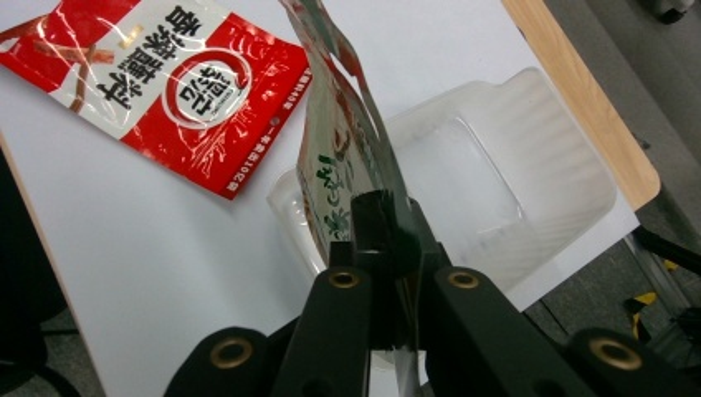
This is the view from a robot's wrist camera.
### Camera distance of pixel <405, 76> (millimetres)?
359 mm, roughly.

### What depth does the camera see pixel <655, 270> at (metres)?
1.123 m.

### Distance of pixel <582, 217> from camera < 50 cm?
yes

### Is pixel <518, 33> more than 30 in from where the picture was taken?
no

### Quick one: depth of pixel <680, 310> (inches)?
43.8 in or so.

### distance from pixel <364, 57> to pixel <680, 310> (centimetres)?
Estimated: 135.7 cm.

